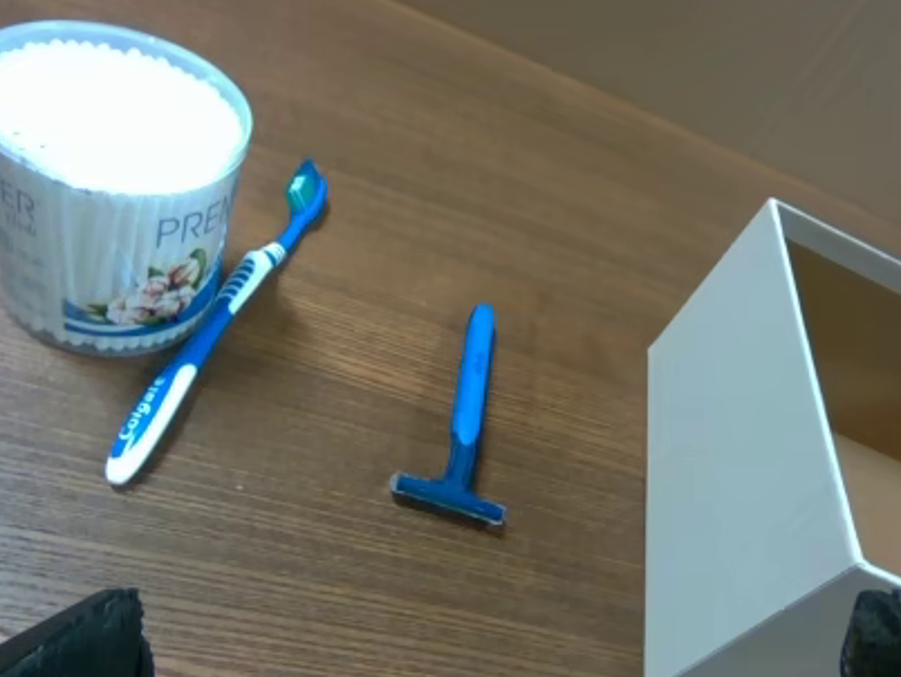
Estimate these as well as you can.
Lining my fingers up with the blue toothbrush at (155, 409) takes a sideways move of one hundred thirteen millimetres left.
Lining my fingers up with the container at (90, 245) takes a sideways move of one hundred twenty-two millimetres left.
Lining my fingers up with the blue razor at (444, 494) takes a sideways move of nineteen millimetres left.
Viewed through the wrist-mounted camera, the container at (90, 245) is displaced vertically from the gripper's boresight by ten millimetres up.
